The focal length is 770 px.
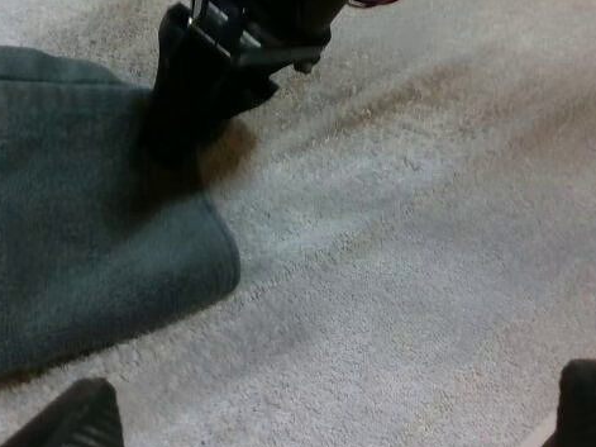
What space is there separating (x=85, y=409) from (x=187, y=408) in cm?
25.0

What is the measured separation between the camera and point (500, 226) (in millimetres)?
440

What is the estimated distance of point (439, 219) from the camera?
0.432 m

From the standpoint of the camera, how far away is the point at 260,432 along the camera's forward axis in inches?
13.24

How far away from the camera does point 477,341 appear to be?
15.35 inches

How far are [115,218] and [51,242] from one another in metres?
0.033

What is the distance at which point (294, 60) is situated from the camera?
0.329 meters

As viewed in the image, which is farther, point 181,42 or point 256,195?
point 256,195

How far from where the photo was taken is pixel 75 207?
1.203ft

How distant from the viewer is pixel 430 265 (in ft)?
1.352

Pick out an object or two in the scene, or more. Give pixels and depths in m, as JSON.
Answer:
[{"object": "folded towel", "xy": [39, 246], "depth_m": 0.352}]

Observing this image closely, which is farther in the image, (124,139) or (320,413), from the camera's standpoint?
(124,139)

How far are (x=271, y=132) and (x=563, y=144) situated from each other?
0.192m

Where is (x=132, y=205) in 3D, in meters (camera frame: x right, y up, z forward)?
(-0.081, 0.009, 0.379)

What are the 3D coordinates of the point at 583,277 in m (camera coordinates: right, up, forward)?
(0.160, -0.030, 0.431)

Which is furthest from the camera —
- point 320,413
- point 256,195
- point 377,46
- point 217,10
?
point 377,46

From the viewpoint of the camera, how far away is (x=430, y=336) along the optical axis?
385mm

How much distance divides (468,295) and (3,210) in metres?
0.235
